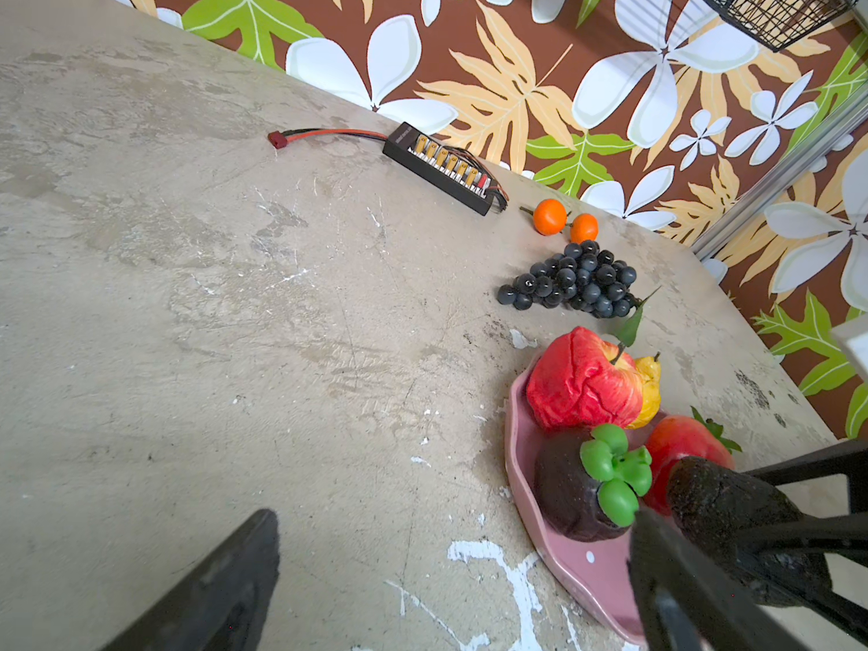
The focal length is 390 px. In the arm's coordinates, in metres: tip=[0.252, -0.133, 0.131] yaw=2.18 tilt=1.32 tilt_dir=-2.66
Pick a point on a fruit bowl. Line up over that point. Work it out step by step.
Fruit bowl: at (609, 600)
Going straight down, the gripper lands at: (326, 631)
Gap right in the picture ≈ 0.159 m
Gap up in the picture ≈ 0.025 m
Picture right, in the arm's axes = (cos(yaw), sin(yaw)) = (cos(2.18), sin(2.18)) = (-0.572, 0.820)
Picture up, in the arm's axes = (-sin(yaw), cos(yaw)) = (-0.820, -0.572)
Move = gap right × picture right + gap up × picture up = 0.159 × (-0.572, 0.820) + 0.025 × (-0.820, -0.572) = (-0.111, 0.116) m
Target = tip + move = (0.252, -0.133) + (-0.111, 0.116) = (0.141, -0.017) m
Length of the move = √((-0.111)² + 0.116²) = 0.161 m
Lined up before the move (within 0.02 m)? 0.161 ≥ 0.02, so no
